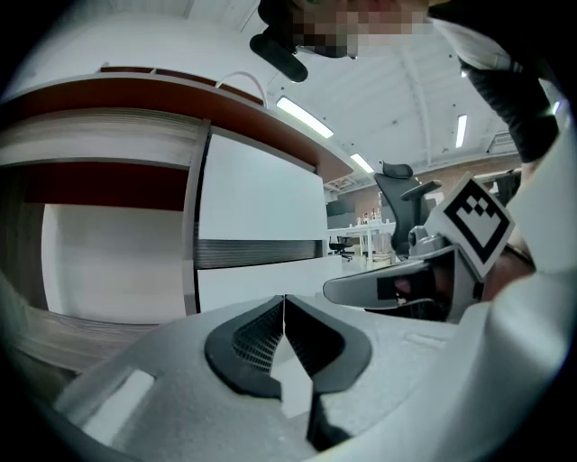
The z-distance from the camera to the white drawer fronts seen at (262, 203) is 16.0 centimeters.
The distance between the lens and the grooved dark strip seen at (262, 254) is 18.2 centimeters.
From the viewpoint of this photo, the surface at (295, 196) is 19.7 centimeters away.
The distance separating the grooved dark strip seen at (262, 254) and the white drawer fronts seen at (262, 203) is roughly 6.8 centimeters.
